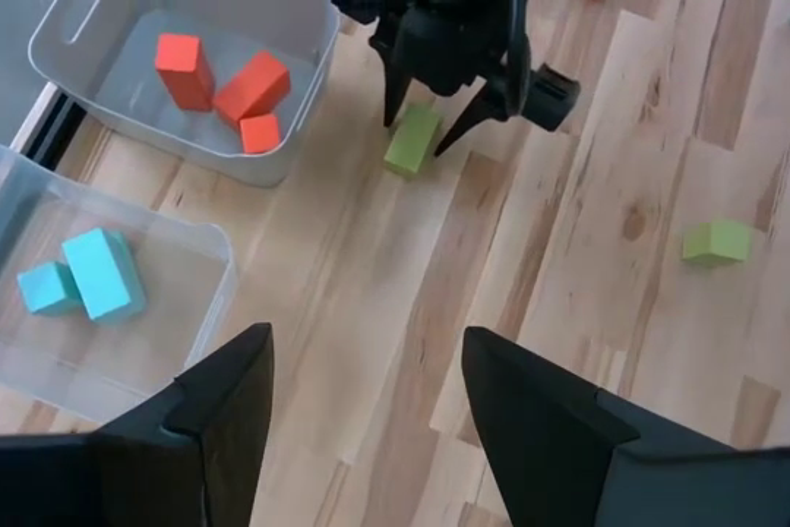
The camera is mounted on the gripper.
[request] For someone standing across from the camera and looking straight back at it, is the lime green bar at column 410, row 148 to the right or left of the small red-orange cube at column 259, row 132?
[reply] left
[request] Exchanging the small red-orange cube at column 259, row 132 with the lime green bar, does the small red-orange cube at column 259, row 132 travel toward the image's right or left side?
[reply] right
